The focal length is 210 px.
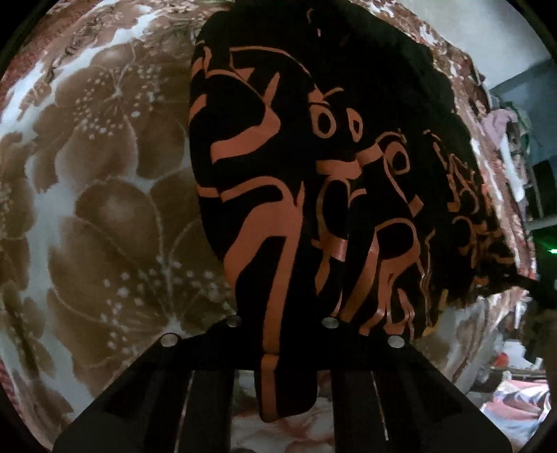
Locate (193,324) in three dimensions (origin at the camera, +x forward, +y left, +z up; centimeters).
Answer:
(11.6, 5.5, -5.9)

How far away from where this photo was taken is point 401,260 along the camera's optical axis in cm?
16.2

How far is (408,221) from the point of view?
0.550 ft

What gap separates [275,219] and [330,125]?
109mm

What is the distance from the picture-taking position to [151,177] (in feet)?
0.39

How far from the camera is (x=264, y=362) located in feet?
0.24

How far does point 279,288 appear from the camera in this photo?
9.4 centimetres

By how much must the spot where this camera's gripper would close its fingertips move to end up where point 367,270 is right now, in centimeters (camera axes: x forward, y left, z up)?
(0.5, -5.8, 0.7)

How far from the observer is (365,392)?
0.162 ft

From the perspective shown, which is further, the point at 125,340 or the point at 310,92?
the point at 310,92

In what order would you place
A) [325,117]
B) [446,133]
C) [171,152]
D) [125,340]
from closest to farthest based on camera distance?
1. [125,340]
2. [171,152]
3. [325,117]
4. [446,133]

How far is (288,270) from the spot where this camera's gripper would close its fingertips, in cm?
3.5

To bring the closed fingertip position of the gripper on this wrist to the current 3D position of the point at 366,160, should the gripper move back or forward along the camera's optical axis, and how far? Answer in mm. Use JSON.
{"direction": "forward", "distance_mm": 45}

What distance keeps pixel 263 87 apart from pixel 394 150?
152 mm

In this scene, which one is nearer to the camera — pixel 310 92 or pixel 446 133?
pixel 310 92

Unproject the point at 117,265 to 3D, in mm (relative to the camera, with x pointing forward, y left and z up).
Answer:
(102, 102, -22)

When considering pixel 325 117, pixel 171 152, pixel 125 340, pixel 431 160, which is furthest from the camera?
pixel 431 160

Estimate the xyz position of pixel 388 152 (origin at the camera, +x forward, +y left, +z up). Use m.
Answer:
(0.195, -0.112, 0.081)

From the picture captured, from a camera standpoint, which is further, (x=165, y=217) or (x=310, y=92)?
(x=310, y=92)

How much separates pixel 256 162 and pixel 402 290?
0.496 ft

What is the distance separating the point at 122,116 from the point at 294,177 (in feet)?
0.47

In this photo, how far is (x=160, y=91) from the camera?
5.08 inches

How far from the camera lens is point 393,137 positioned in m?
0.20

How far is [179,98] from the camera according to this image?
13.6 centimetres

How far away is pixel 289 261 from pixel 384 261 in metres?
0.10

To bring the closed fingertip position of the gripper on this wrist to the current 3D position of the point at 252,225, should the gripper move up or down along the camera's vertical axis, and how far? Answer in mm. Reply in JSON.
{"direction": "up", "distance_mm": 37}

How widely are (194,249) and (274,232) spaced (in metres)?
0.06
